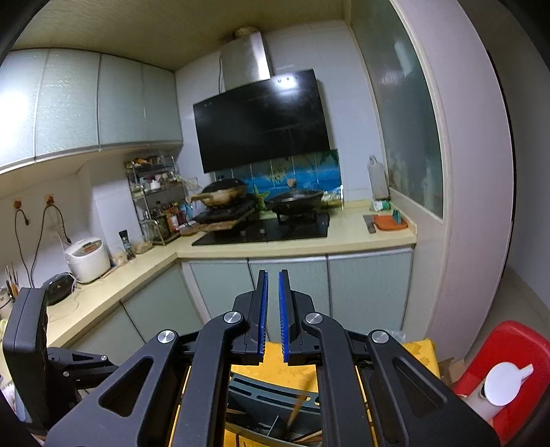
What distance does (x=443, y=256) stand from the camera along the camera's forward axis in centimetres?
47.8

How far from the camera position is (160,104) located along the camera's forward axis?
3.990 feet

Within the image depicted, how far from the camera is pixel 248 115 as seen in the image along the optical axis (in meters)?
1.17

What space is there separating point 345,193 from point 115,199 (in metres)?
1.49

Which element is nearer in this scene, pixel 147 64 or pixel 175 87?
pixel 147 64

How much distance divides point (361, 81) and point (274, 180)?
2.962ft

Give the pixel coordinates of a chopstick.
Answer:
[297, 409]

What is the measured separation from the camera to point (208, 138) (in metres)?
1.28

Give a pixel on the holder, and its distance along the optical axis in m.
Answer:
[261, 395], 0.223 m

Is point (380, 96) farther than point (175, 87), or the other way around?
point (175, 87)

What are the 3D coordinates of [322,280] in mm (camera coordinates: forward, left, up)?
(899, -219, -240)

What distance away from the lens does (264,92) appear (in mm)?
1098

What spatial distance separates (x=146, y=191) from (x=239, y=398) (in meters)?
1.31

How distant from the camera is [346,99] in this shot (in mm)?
1102

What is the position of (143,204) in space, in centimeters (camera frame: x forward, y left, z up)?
(127.3, 90.3, 15.0)

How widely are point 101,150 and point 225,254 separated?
91.1 cm

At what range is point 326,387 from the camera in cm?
4.6

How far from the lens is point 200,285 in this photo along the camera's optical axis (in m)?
1.13

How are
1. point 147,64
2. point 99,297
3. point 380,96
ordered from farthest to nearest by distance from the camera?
point 147,64 → point 380,96 → point 99,297
